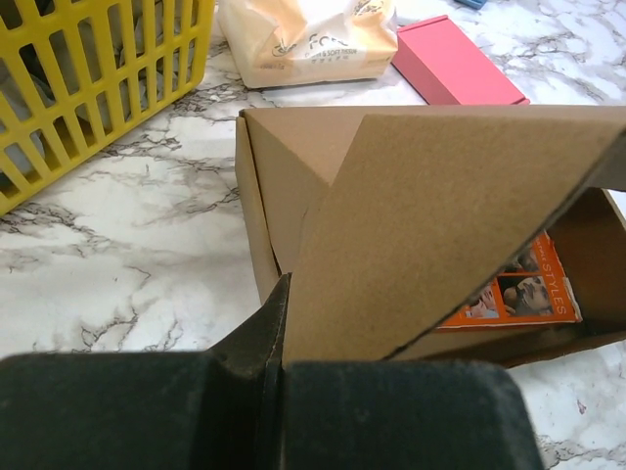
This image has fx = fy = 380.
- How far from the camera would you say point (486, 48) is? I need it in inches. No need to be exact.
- 17 inches
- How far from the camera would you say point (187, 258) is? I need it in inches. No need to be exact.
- 10 inches
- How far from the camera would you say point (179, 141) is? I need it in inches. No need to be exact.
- 11 inches
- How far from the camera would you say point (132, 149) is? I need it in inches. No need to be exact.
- 11 inches
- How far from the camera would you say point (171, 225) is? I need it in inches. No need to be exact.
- 10 inches
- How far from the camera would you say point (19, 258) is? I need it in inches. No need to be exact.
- 9 inches
